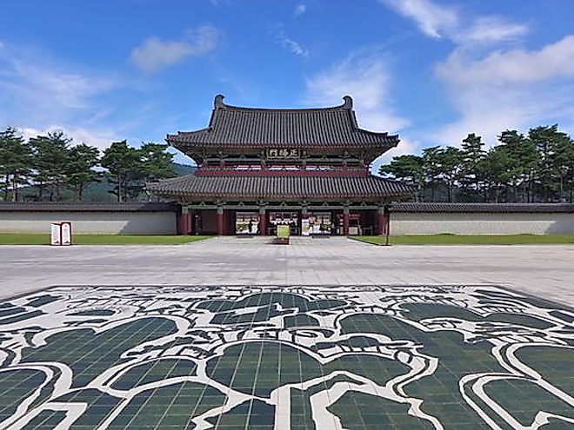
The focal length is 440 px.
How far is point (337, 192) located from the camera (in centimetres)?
3172

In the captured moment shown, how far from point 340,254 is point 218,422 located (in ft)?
47.8

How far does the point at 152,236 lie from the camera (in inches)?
1189

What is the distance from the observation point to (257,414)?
3.32m

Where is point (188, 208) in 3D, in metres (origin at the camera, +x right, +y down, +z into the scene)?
(-7.24, -0.51, 31.97)

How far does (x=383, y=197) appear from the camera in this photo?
31.6 meters

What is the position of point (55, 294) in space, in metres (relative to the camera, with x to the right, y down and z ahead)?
(-4.45, 1.52, 8.24)

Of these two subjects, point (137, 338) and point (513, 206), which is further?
point (513, 206)

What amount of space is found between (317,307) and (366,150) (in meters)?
27.5

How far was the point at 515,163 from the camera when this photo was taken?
47.6 m

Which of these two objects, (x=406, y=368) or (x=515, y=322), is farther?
(x=515, y=322)

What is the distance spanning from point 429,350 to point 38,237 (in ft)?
99.4

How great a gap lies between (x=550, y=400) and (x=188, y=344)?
3.54 m

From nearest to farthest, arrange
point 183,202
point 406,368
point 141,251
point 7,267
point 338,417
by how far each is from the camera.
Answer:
point 338,417, point 406,368, point 7,267, point 141,251, point 183,202

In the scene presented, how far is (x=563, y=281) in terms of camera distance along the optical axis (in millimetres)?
10385

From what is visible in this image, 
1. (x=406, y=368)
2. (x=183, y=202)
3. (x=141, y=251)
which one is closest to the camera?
(x=406, y=368)

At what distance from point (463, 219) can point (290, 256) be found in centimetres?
2256

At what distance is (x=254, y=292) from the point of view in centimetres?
857

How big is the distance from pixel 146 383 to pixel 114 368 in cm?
57

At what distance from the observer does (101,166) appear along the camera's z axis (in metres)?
48.8

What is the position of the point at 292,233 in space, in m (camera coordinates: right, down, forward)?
(0.40, 1.38, 33.55)

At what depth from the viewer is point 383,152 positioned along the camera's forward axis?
111ft

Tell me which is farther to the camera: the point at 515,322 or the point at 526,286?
the point at 526,286
